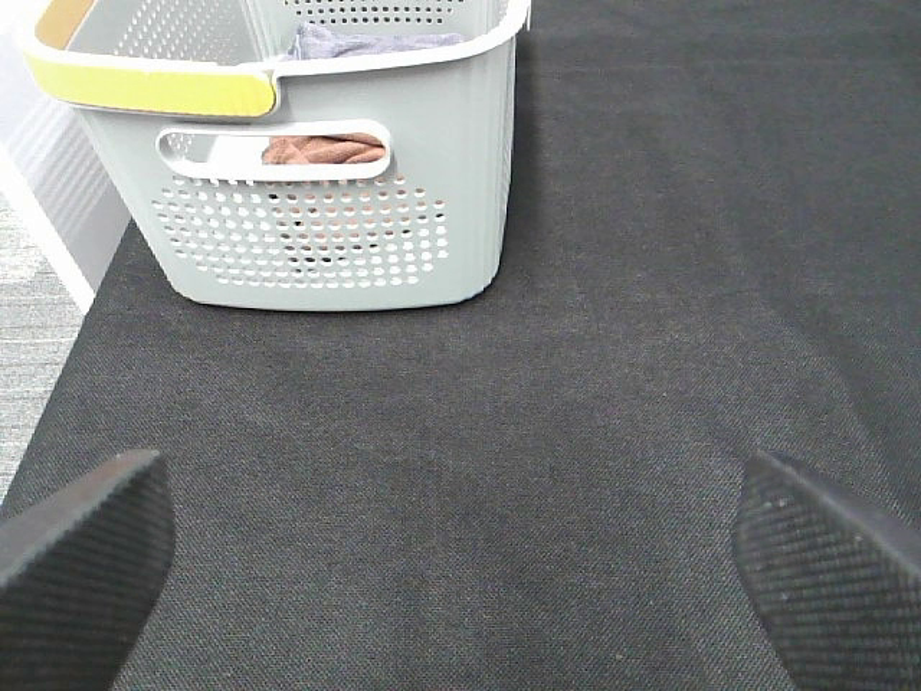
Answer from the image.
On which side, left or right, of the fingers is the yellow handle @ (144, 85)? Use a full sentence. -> From the hand's current position, the yellow handle @ (144, 85) is to the left.
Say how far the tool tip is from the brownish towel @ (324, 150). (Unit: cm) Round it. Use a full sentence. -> The straight-line distance between the gripper tips and the brownish towel @ (324, 150) is 36 centimetres.
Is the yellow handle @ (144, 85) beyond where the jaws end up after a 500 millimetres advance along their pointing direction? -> No.
